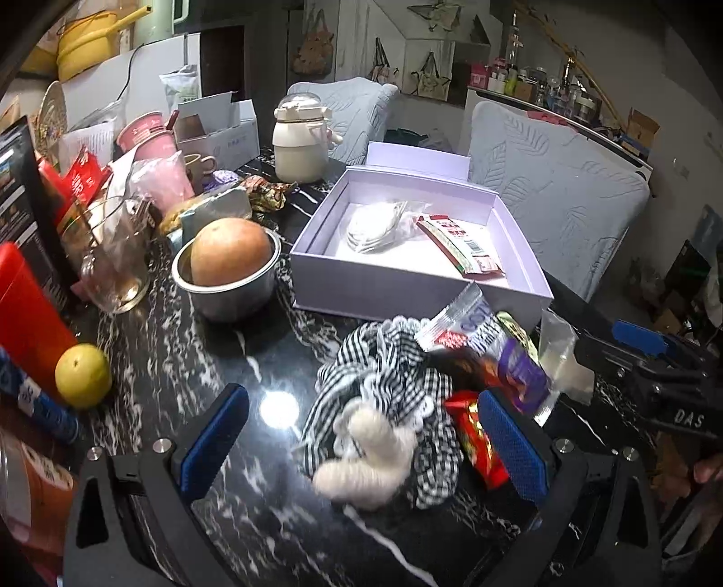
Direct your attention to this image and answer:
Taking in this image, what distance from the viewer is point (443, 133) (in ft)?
5.899

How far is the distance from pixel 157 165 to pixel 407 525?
413mm

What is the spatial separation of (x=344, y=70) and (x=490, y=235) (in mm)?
1849

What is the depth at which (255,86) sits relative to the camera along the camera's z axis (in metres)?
2.447

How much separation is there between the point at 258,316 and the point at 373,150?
18.11 inches

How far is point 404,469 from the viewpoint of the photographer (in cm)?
11.9

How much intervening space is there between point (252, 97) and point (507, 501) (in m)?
3.980

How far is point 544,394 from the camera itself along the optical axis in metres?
0.150

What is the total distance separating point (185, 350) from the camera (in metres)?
0.202

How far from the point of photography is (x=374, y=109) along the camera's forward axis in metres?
0.457

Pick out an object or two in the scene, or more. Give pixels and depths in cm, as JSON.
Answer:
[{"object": "flat packet", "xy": [460, 246], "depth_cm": 30.8}, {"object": "open lavender box", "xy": [420, 289], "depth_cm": 20.7}, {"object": "metal bowl", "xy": [225, 294], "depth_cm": 18.7}, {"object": "checkered cloth", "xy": [388, 384], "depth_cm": 14.2}]

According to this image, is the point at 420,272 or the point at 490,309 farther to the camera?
the point at 420,272

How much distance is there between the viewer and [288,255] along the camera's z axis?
300 millimetres

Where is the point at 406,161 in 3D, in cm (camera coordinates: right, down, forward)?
(9.7, -30.3, 52.2)

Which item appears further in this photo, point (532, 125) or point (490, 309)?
point (532, 125)

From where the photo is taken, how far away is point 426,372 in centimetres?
17.2

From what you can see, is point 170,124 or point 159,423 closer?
point 159,423

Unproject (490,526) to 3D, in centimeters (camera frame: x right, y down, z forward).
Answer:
(8.3, 14.2, 12.1)
